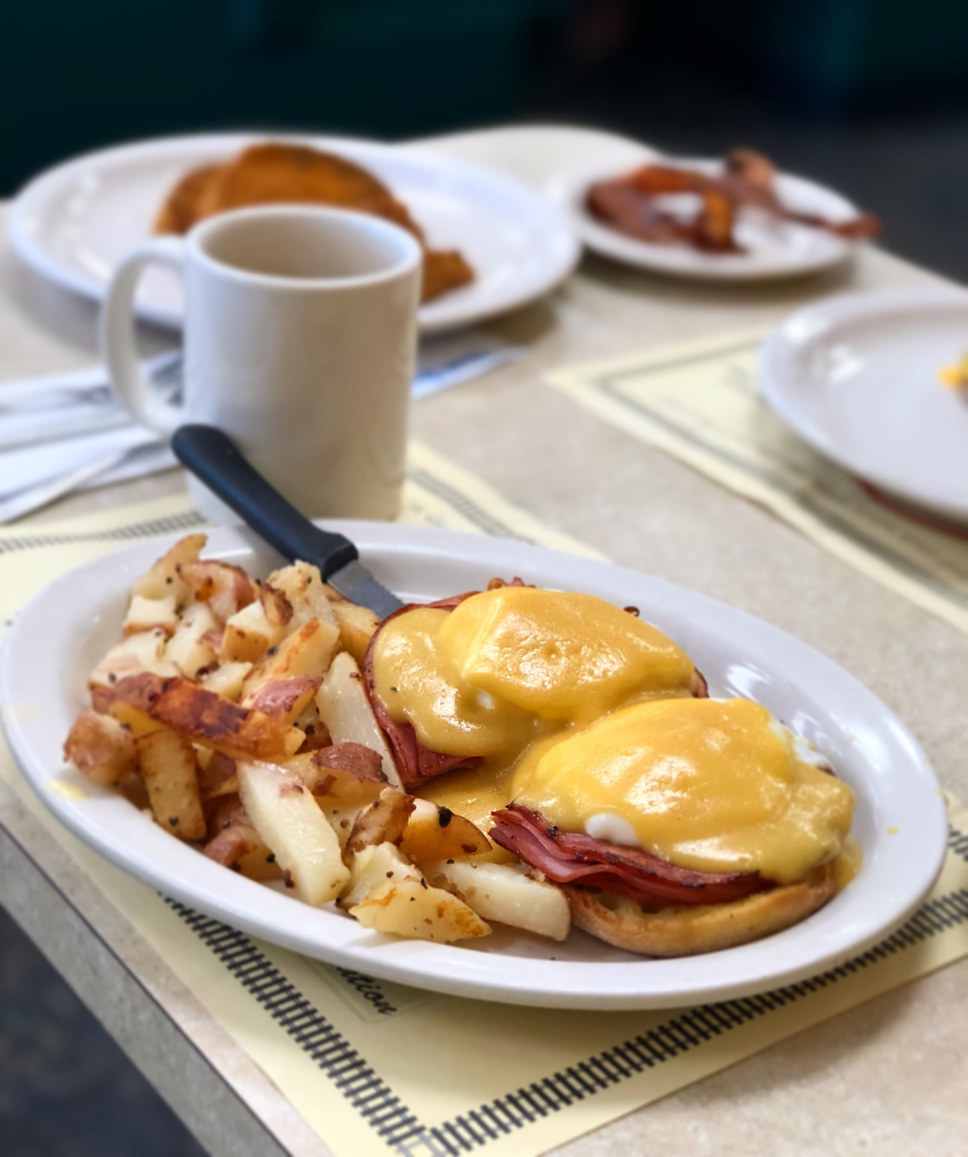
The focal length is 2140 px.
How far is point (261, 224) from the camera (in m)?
0.780
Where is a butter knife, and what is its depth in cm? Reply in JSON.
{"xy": [277, 515], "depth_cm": 71.2}
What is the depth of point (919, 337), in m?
0.976
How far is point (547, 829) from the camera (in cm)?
56.7
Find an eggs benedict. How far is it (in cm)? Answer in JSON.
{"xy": [609, 767], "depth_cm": 57.1}
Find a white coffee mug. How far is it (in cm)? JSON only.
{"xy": [288, 349], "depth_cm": 73.4}
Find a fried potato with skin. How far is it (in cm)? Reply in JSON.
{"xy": [203, 718], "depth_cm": 57.5}
